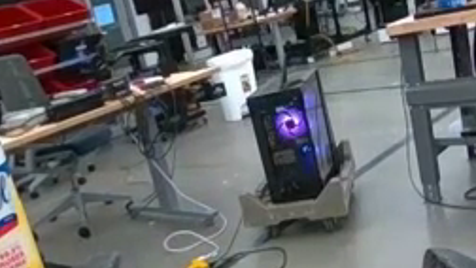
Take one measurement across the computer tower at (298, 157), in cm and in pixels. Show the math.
Real size ≈ 47.9 cm
Opposite edges: (283, 89), (308, 199)
Size in the image = sqrt((308 - 283)^2 + (199 - 89)^2) = 113 px
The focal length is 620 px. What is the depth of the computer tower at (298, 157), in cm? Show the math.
Distance from the camera = focal length * real size / size in the image = 620 * 47.9 / 113 = 262.8 cm
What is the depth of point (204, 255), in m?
2.686
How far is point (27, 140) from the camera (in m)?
2.381
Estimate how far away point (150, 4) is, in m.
4.766
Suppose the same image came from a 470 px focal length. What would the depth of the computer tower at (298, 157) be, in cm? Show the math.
Distance from the camera = focal length * real size / size in the image = 470 * 47.9 / 113 = 199.2 cm
